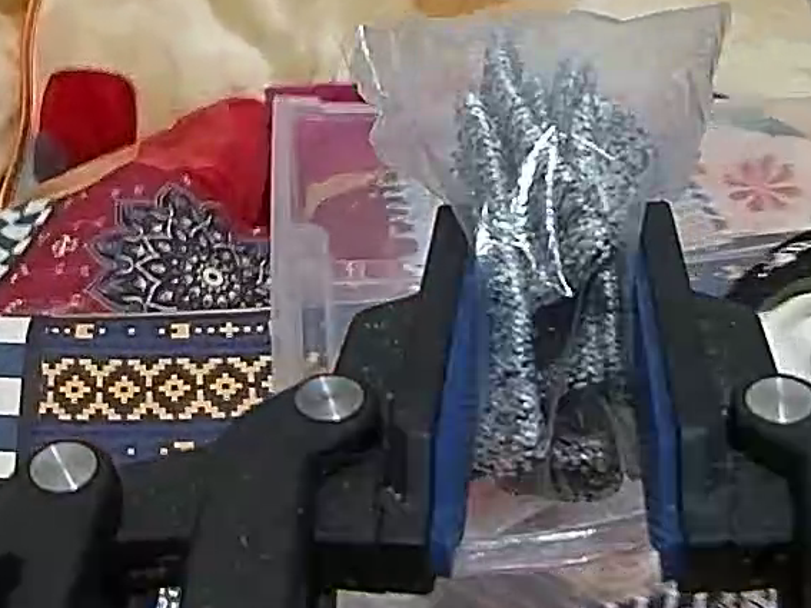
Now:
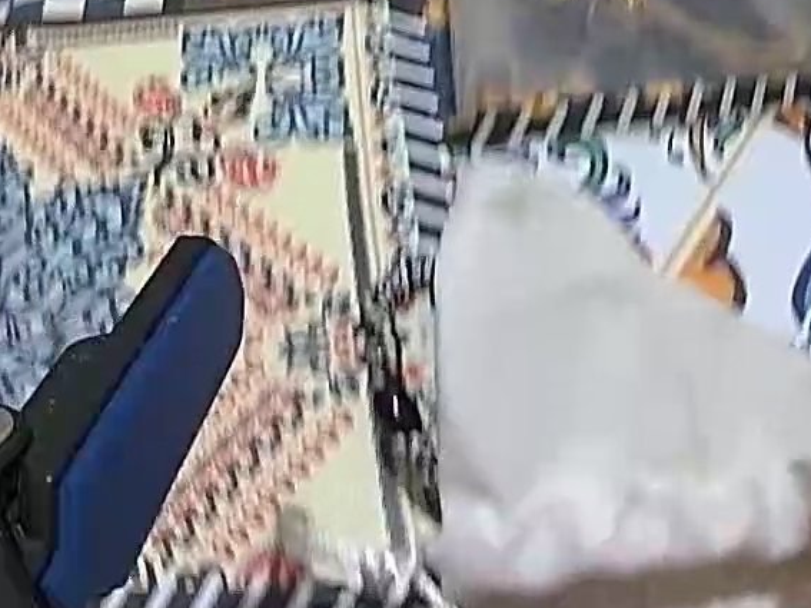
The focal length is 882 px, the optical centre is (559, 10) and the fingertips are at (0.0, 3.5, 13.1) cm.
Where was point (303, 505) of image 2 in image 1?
out of view
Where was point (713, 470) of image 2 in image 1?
out of view
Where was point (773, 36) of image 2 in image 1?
[622, 558]
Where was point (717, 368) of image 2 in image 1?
out of view
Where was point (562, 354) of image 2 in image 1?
out of view
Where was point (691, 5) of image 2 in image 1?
[534, 531]
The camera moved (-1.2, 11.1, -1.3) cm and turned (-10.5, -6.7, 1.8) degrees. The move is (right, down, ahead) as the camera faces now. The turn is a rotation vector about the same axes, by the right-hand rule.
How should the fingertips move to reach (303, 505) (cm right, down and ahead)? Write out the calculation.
In image 1: out of view, so can't triangulate
Depth by eye: about 15.7 cm
Right of the camera: about -5.3 cm
Down from the camera: about 10.3 cm
From the fingertips = (right, down, depth) - fingertips = (-5.3, 10.3, 15.7) - (0.0, 3.5, 13.1) = (-5.3, 6.8, 2.6) cm
Between the fingers? no
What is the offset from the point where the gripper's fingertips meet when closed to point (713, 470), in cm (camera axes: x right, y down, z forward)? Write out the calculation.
In image 1: out of view, so can't triangulate
Depth by eye: about 13.4 cm
Right of the camera: about 2.6 cm
Down from the camera: about 7.9 cm
From the fingertips = (right, down, depth) - fingertips = (2.6, 7.9, 13.4) - (0.0, 3.5, 13.1) = (2.6, 4.4, 0.3) cm
Between the fingers? no
